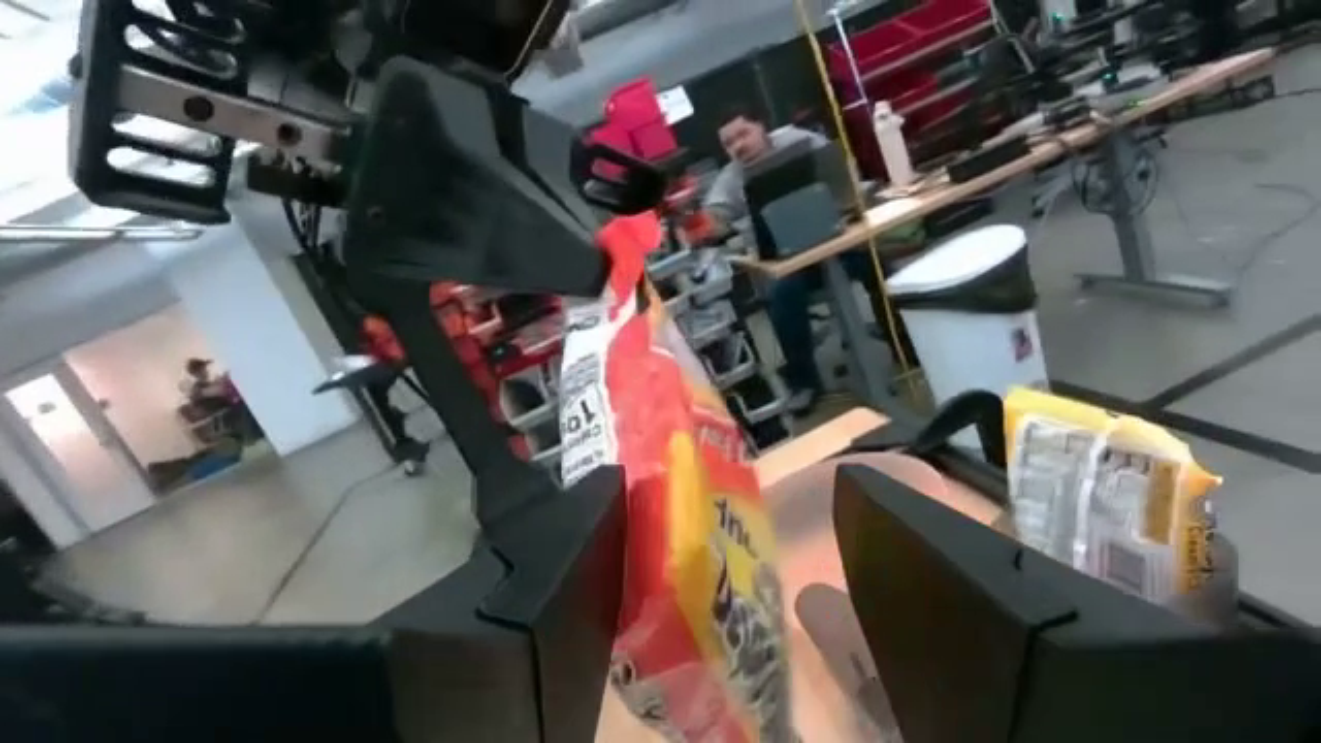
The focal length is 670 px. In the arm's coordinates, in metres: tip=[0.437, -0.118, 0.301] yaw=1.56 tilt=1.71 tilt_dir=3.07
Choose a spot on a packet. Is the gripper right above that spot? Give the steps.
Packet: at (692, 514)
Where the gripper would land: (739, 516)
Error right in the image ≈ -0.006 m
Error up in the image ≈ -0.007 m
Image right, in the arm's axes = (cos(yaw), sin(yaw)) = (cos(1.56), sin(1.56)) = (0.011, 1.000)
Image up, in the arm's axes = (-sin(yaw), cos(yaw)) = (-1.000, 0.011)
Move = error right × image right + error up × image up = -0.006 × (0.011, 1.000) + (-0.007) × (-1.000, 0.011) = (0.007, -0.006) m
Target = tip + move = (0.437, -0.118) + (0.007, -0.006) = (0.444, -0.124) m
Distance to move = √(0.007² + (-0.006)²) = 0.009 m
Lined up (within 0.02 m)? 0.009 < 0.02, so yes
